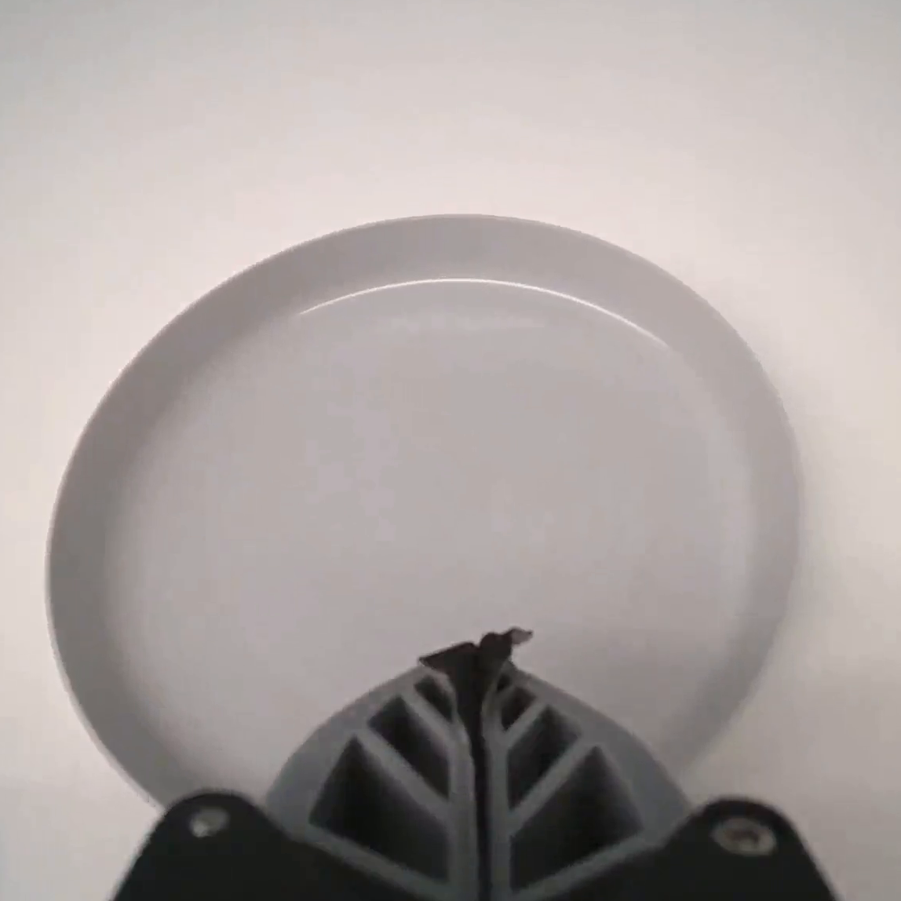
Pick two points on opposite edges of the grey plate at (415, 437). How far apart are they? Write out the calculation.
True size ≈ 18.8 cm
Edges: (54, 525), (795, 475)
Apparent size = sqrt((795 - 54)^2 + (525 - 475)^2) = 743 px
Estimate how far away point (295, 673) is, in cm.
18.1
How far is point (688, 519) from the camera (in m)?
0.193
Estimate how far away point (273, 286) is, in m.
0.236
